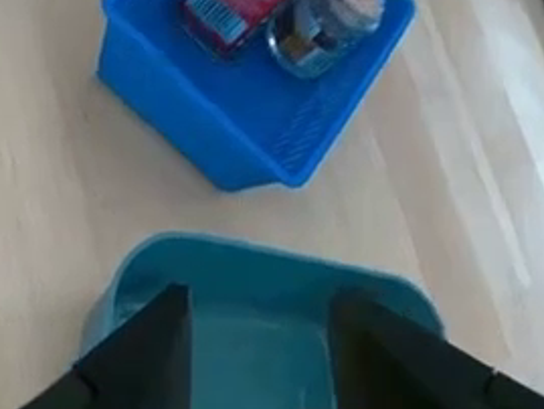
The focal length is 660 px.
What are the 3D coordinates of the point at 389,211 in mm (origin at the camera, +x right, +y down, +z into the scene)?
(66, 4, 388)

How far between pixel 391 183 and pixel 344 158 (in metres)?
0.035

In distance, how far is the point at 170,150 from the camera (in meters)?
0.319

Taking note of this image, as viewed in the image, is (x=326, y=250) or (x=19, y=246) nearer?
(x=19, y=246)

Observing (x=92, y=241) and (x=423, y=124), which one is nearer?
(x=92, y=241)

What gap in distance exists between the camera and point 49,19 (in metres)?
0.306

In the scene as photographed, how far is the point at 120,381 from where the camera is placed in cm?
7.0

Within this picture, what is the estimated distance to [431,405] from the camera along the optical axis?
7.1 centimetres

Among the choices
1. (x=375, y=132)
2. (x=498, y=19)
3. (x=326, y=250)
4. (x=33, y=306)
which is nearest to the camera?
(x=33, y=306)

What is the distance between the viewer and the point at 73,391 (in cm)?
6.8

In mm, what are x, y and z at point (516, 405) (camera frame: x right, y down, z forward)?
(25, 20, 69)

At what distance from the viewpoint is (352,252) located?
36.2 cm

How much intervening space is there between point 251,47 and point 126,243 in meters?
0.139

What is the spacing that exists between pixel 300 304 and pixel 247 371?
39 mm

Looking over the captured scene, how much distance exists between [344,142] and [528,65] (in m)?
0.211

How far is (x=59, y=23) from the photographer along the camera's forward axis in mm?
308

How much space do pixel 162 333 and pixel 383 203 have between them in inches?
12.30

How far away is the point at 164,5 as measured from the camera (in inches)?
13.19

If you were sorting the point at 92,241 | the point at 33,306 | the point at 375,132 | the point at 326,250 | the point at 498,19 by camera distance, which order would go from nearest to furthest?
the point at 33,306 → the point at 92,241 → the point at 326,250 → the point at 375,132 → the point at 498,19

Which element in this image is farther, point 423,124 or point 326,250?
point 423,124

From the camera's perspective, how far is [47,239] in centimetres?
27.1

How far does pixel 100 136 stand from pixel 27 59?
4.8 centimetres

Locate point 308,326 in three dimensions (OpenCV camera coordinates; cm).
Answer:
(1.7, 6.0, 32.5)
